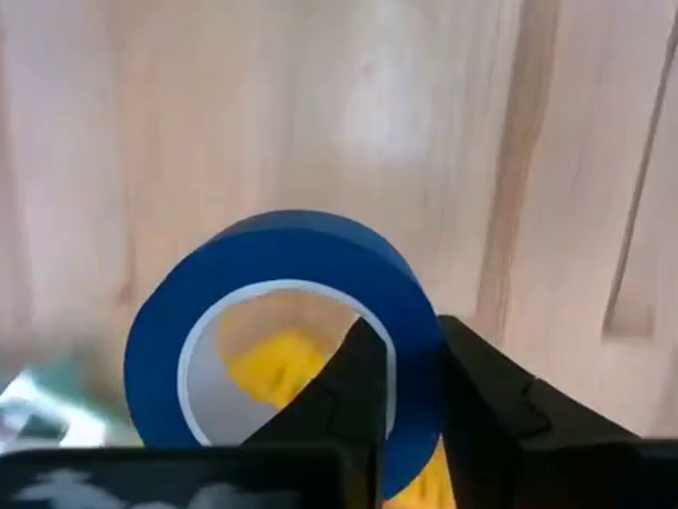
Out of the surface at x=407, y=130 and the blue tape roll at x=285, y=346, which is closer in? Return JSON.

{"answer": "surface at x=407, y=130"}

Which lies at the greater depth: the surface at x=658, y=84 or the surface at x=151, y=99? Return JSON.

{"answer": "surface at x=151, y=99"}

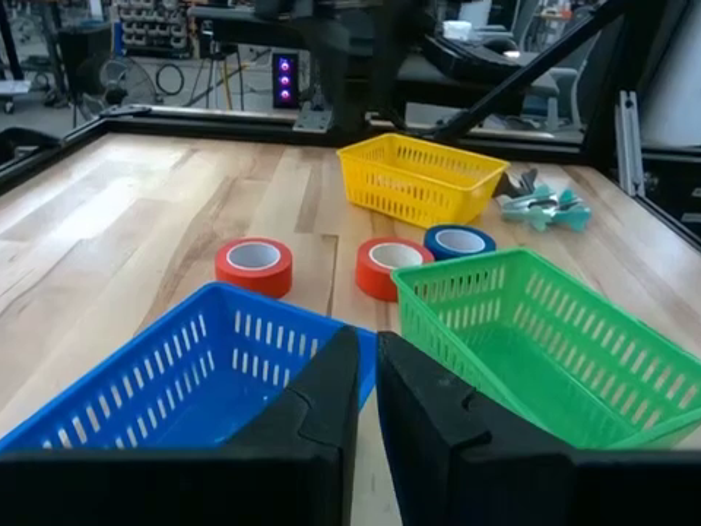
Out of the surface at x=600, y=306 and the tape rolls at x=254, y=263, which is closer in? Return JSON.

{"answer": "surface at x=600, y=306"}

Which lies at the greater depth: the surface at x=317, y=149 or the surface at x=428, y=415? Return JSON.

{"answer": "surface at x=317, y=149"}

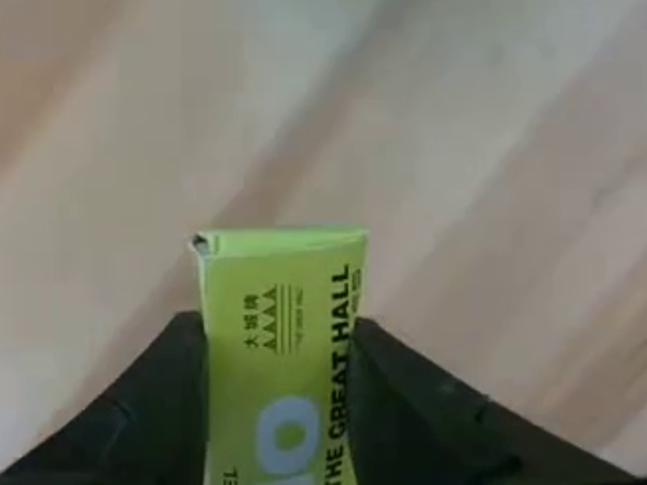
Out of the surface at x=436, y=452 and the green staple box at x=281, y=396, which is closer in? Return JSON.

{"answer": "surface at x=436, y=452"}

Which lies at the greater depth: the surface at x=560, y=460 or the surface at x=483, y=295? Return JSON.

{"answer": "surface at x=483, y=295"}

